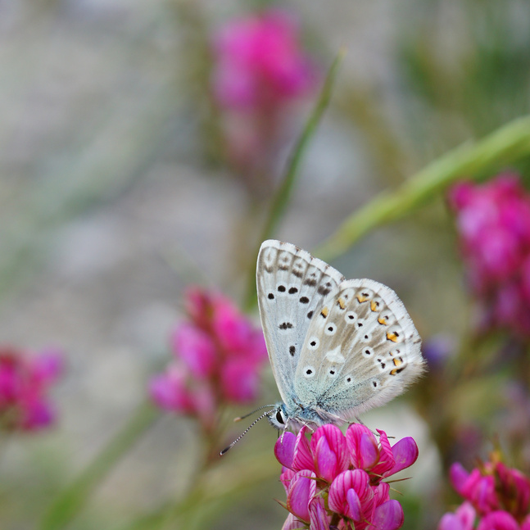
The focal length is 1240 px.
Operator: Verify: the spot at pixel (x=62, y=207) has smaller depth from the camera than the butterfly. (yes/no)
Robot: no
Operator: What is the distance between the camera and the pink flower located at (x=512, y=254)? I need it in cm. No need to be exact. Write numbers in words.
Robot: fifteen centimetres
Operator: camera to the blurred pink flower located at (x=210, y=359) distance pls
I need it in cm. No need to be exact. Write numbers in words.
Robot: fourteen centimetres
